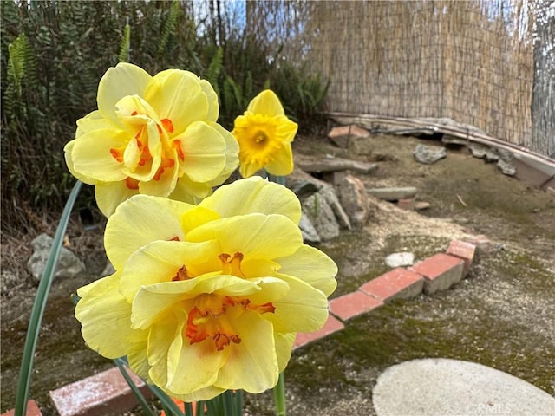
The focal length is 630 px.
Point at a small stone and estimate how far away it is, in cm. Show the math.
Location: (354, 200)
Edge pixels: (348, 175), (361, 228)
Size in pixels = sqrt((361 - 348)^2 + (228 - 175)^2) = 55 px
Physical size: about 18.9 cm
Depth = focal length * physical size / size in pixels = 630 * 18.9 / 55 = 216.5 cm
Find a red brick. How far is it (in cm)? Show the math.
Location: (395, 285)
Edge pixels: (360, 289), (423, 281)
Size in pixels = sqrt((423 - 360)^2 + (289 - 281)^2) = 64 px
Physical size: about 15.9 cm
Depth = focal length * physical size / size in pixels = 630 * 15.9 / 64 = 156.5 cm
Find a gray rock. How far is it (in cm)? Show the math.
Location: (63, 262)
Edge pixels: (33, 253), (84, 270)
Size in pixels = sqrt((84 - 33)^2 + (270 - 253)^2) = 54 px
Physical size: about 14.5 cm
Depth = focal length * physical size / size in pixels = 630 * 14.5 / 54 = 169.2 cm
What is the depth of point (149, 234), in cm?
57.1
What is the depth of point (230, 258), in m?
0.574
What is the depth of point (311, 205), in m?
2.045
